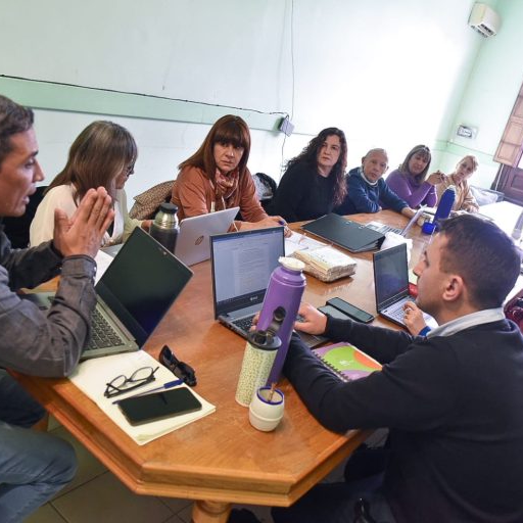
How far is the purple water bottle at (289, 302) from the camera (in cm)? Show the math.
Opposite edges: (303, 262), (267, 384)
Real span ≈ 30.8 cm
Span in pixels = √((303 − 267)² + (384 − 262)²) = 127 px
Focal length ≈ 460 px
Depth = focal length × real span / span in pixels = 460 × 30.8 / 127 = 111.6 cm
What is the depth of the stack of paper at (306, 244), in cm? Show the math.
Opposite edges: (285, 255), (326, 244)
Real span ≈ 21.7 cm
Span in pixels = √((326 − 285)² + (255 − 244)²) = 42 px
Depth = focal length × real span / span in pixels = 460 × 21.7 / 42 = 237.7 cm
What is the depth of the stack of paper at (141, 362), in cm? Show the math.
Opposite edges: (69, 378), (214, 410)
Real span ≈ 34.1 cm
Span in pixels = √((214 − 69)² + (410 − 378)²) = 148 px
Depth = focal length × real span / span in pixels = 460 × 34.1 / 148 = 106.0 cm
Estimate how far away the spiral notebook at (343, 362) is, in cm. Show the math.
Opposite edges: (314, 350), (381, 367)
Real span ≈ 20.8 cm
Span in pixels = √((381 − 314)² + (367 − 350)²) = 69 px
Depth = focal length × real span / span in pixels = 460 × 20.8 / 69 = 138.7 cm
